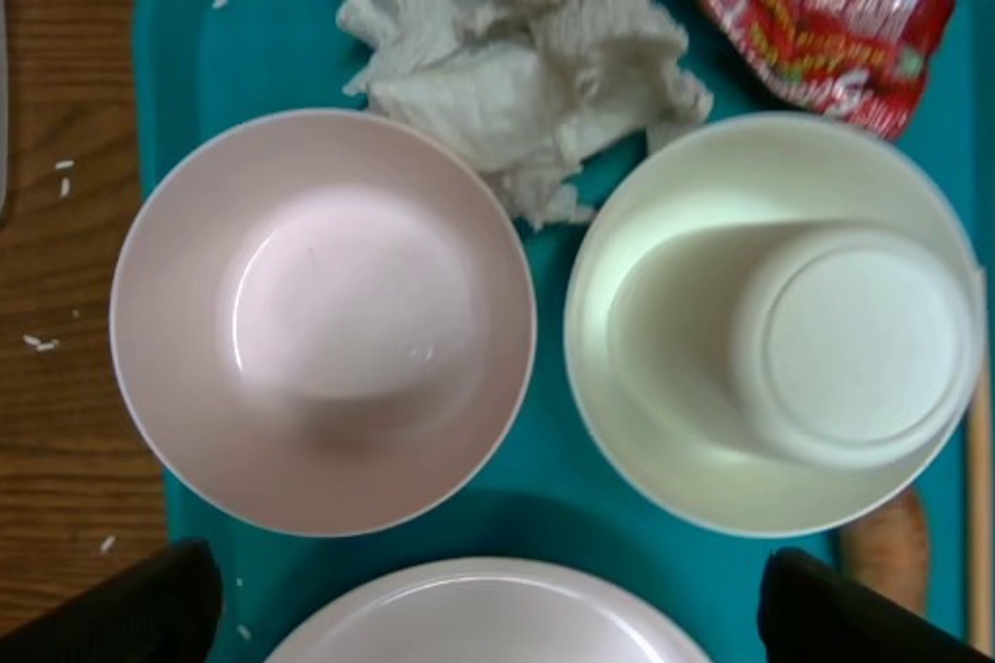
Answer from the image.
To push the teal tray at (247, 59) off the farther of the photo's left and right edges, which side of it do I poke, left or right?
Left.
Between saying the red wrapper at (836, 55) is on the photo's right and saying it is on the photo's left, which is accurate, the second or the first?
The first.
